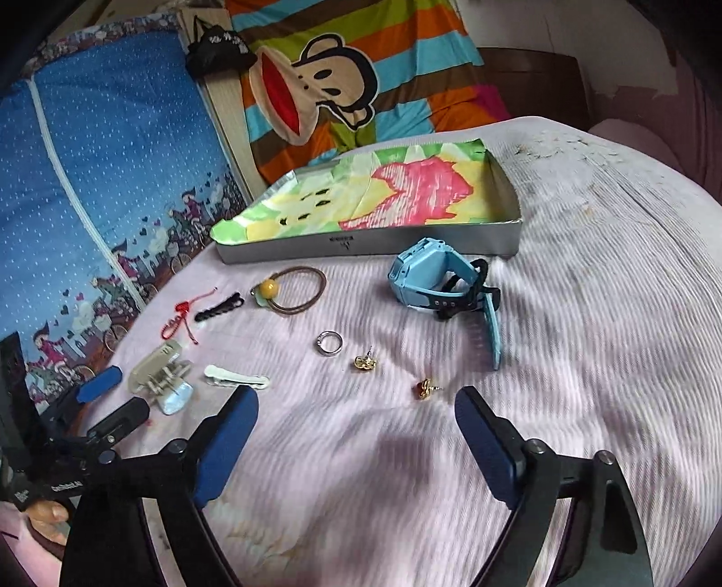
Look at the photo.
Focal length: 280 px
Say how much deeper the yellow bead at <268, 289> sits than the gold stud earring at <364, 362>. I need it in inches. Answer in JSON.
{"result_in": 2.0}
quick q: the red stone at <424, 389> farther from cam than the shallow grey metal tray at <370, 242>? Answer in JSON.
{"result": false}
Which is more close to camera, the light blue plastic watch at <433, 280> or point <257, 524>? Answer in JSON.
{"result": "point <257, 524>"}
Estimate the real-world distance between the yellow bead at <268, 289> and the red stone at <424, 389>. I need it in inches. Answer in JSON.
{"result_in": 6.3}
What is the depth value of point <451, 284>, in inches? Answer in JSON.
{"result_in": 8.4}
Taking 4.7 inches as the threshold, is the white snap clip at <237, 377> beyond it from the camera? Answer in JSON.
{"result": true}
Is point <361, 226> farther from the camera than point <247, 139>? Answer in JSON.
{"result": false}
